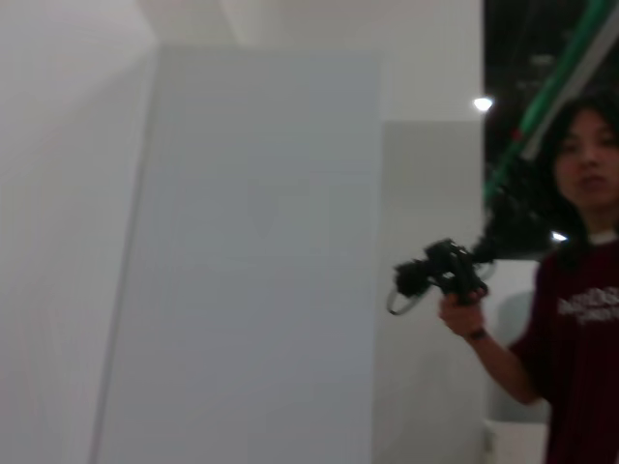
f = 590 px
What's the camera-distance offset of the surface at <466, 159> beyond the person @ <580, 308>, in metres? 0.97 meters behind.
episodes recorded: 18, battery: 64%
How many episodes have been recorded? 18 episodes have been recorded.
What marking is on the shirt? Pale lettering across the chest
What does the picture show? A blurry view of pale walls and panels, with a long-haired person in a dark red shirt at the right holding a black device.
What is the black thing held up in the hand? A camera-like handheld device
